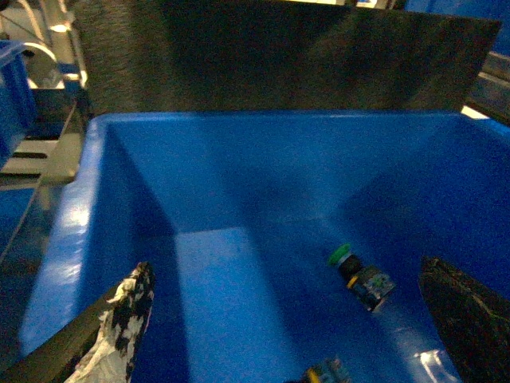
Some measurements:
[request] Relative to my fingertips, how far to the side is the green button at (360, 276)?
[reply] 104 mm to the right to line up with the green button at (360, 276).
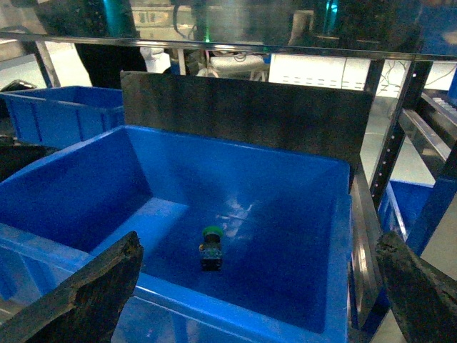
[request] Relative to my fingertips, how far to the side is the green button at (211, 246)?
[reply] 52 mm to the left to line up with the green button at (211, 246).
